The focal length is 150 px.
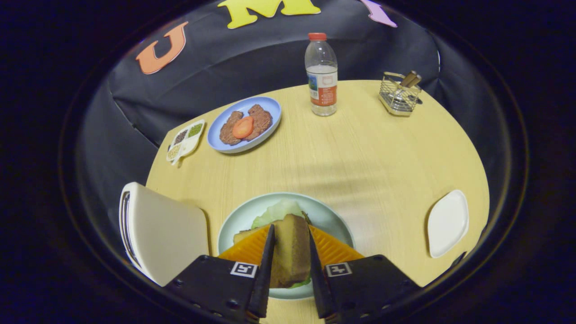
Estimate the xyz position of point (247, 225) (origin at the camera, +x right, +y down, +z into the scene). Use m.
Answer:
(-0.071, 0.111, 0.205)

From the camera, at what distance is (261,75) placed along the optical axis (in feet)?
1.530

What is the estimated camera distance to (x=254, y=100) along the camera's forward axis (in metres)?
0.378

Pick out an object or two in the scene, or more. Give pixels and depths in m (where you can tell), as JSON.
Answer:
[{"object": "pale green plate", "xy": [332, 215], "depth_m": 0.179}, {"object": "small seasoning tray", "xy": [186, 139], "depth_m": 0.363}, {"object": "water bottle", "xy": [321, 74]}, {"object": "wire cutlery holder", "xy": [400, 93]}, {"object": "white toaster", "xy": [157, 231]}, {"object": "blue plate", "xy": [245, 123], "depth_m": 0.322}]

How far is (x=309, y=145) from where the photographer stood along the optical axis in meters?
0.288

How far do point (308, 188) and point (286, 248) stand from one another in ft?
0.447

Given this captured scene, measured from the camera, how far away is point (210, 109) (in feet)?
1.780

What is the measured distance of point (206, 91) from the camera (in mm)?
459

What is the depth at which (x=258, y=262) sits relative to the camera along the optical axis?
74 mm

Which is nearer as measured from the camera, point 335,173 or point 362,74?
point 335,173

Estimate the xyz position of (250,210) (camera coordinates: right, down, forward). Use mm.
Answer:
(-66, 82, 210)

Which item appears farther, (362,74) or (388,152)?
(362,74)

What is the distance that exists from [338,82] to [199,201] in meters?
0.583

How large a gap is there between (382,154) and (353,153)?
2.36 inches

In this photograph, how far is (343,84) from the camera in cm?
40.1

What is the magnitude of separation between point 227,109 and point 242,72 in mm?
237

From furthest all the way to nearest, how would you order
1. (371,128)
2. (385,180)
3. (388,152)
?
(371,128) > (388,152) > (385,180)

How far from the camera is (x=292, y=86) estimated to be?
0.531 m
